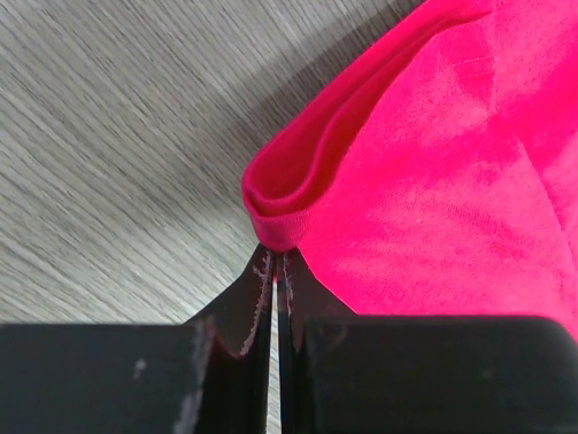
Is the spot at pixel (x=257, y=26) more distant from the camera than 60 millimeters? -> yes
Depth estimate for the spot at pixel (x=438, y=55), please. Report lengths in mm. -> 160 millimeters
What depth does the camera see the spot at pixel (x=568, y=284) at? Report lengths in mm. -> 224 millimeters
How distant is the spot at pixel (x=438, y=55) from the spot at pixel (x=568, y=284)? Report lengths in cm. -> 14.1 centimeters
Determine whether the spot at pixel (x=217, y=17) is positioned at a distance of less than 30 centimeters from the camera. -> yes
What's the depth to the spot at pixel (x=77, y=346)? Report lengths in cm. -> 3.3 centimeters
